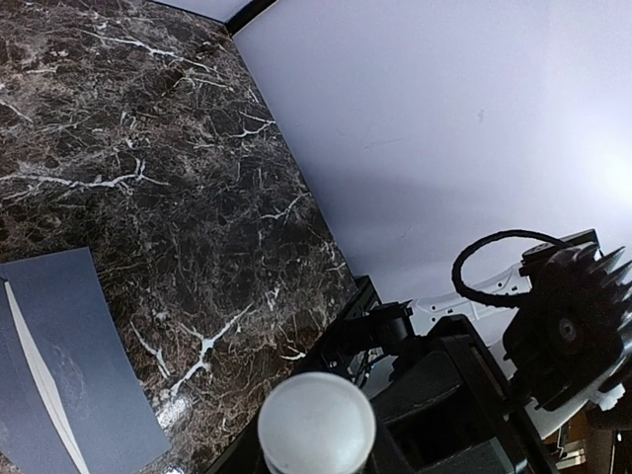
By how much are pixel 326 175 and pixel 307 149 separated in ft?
0.253

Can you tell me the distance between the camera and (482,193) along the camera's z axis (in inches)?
25.03

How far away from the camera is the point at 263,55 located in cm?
76.8

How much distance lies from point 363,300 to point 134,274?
0.517 metres

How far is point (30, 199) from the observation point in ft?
0.822

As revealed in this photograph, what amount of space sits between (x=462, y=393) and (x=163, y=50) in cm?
61.4

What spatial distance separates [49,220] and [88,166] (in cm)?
8.4

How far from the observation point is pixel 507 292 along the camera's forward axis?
41.5 cm

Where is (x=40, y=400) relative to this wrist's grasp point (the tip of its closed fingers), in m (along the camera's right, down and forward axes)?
(-0.224, 0.080, 0.106)

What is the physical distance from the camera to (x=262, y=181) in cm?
58.9

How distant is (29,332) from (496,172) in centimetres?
76.9

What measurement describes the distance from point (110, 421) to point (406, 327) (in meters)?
0.428

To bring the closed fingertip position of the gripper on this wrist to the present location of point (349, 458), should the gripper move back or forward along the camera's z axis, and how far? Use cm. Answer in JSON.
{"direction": "back", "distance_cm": 3.9}

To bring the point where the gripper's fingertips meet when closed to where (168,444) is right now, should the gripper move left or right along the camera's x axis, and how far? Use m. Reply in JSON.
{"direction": "left", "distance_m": 0.143}

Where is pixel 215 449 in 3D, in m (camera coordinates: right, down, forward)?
(-0.103, 0.235, 0.319)

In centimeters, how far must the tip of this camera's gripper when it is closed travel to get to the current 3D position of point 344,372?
50.6

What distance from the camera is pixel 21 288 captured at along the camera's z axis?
0.717 feet

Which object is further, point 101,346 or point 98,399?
point 101,346

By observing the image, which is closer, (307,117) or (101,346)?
(101,346)

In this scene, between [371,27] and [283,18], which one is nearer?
[371,27]

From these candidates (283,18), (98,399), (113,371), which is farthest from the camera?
(283,18)

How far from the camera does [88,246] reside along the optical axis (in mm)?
293

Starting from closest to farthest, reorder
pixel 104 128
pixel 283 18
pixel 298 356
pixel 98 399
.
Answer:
1. pixel 98 399
2. pixel 104 128
3. pixel 298 356
4. pixel 283 18

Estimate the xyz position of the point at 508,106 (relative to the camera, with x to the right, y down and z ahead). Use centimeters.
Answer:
(40.1, -26.5, 56.3)

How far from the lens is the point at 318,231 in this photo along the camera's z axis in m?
0.688

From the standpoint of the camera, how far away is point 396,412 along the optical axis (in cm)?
11.3

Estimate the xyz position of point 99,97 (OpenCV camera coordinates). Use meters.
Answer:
(-0.268, -0.182, 0.353)
